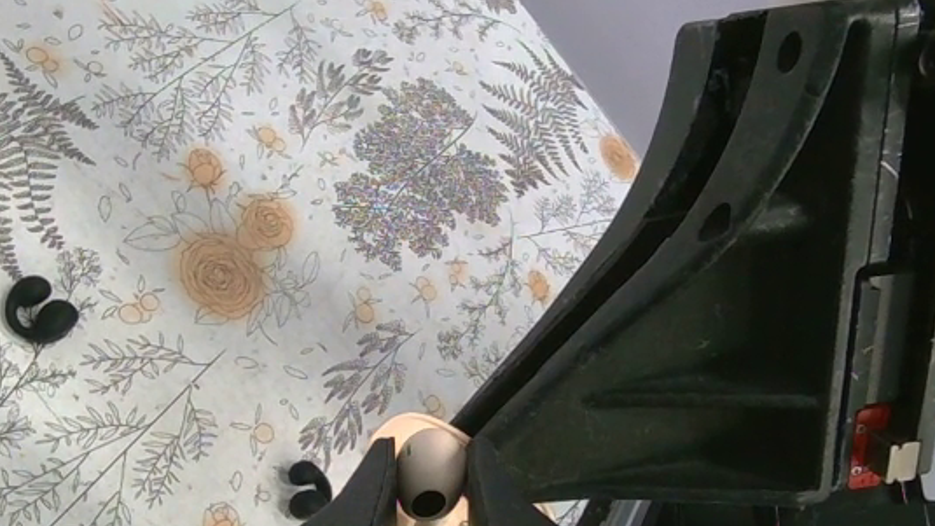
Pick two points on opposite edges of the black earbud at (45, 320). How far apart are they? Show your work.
Real size ~ 2.7 cm
Edges: (12, 289), (63, 337)
Size in pixels = sqrt((63 - 12)**2 + (337 - 289)**2) = 70 px
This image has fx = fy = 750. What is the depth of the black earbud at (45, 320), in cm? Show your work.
Depth = focal length * real size / size in pixels = 750 * 2.7 / 70 = 28.9 cm
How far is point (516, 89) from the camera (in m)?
0.544
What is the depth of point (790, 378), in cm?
16.0
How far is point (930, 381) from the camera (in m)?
0.151
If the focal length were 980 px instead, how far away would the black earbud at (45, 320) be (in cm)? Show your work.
Depth = focal length * real size / size in pixels = 980 * 2.7 / 70 = 37.8 cm
